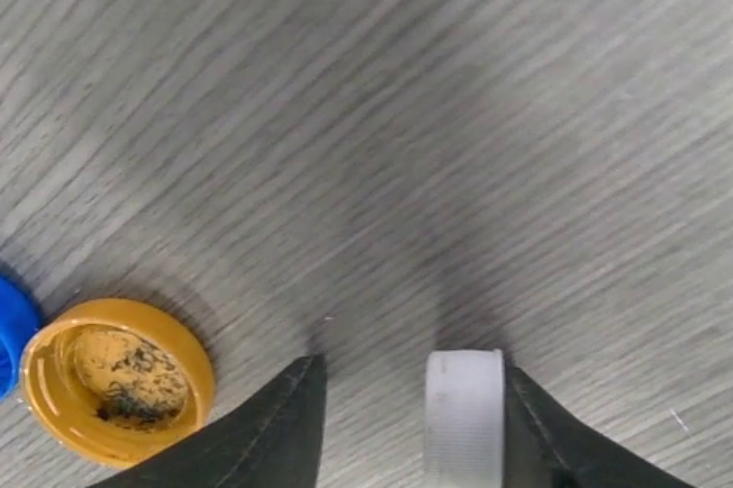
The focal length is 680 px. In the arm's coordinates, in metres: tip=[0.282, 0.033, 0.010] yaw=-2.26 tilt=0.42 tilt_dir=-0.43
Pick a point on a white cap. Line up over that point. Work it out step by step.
White cap: at (463, 371)
Where the gripper would land: (407, 370)
Offset right in the image ≈ 0.012 m
Offset up in the image ≈ 0.007 m
Image right, in the arm's axes = (cos(yaw), sin(yaw)) = (cos(-2.26), sin(-2.26)) = (-0.636, -0.772)
Image up, in the arm's axes = (-sin(yaw), cos(yaw)) = (0.772, -0.636)
Move = offset right × image right + offset up × image up = 0.012 × (-0.636, -0.772) + 0.007 × (0.772, -0.636) = (-0.002, -0.014) m
Goal = tip + move = (0.282, 0.033) + (-0.002, -0.014) = (0.280, 0.019) m
Length of the move = √((-0.002)² + (-0.014)²) = 0.014 m
Already lined up (within 0.02 m)? 0.014 < 0.02, so yes
